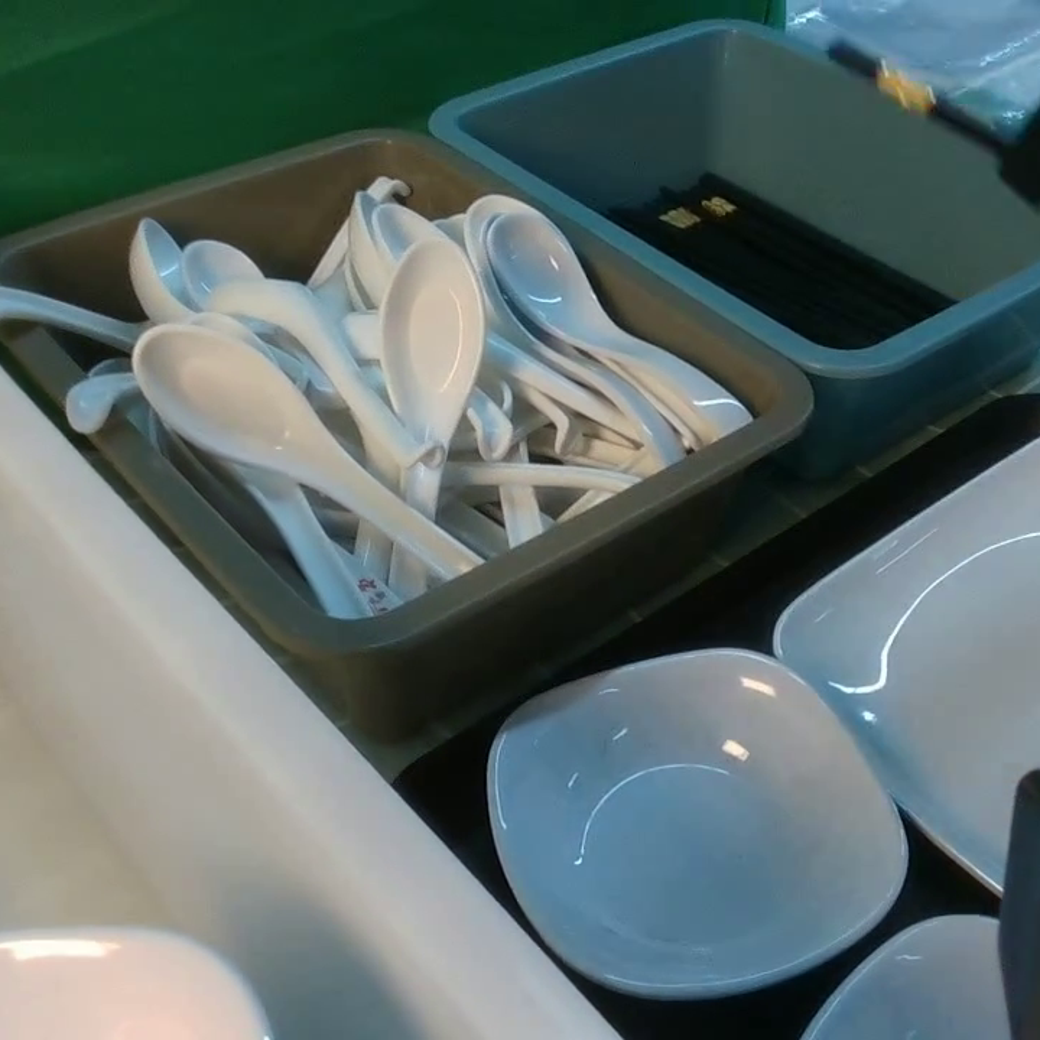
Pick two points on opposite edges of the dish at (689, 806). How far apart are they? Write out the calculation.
True size ≈ 12.5 cm
Edge pixels: (512, 888), (866, 765)
Apparent size = √((866 - 512)² + (888 - 765)²) = 375 px
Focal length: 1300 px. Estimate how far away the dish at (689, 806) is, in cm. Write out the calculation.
Distance from the camera = focal length × true size / apparent size = 1300 × 12.5 / 375 = 43.3 cm
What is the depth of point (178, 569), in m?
0.334
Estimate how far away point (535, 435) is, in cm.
52.9
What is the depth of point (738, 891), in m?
0.424
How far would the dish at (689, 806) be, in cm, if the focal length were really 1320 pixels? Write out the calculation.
Distance from the camera = focal length × true size / apparent size = 1320 × 12.5 / 375 = 44.0 cm
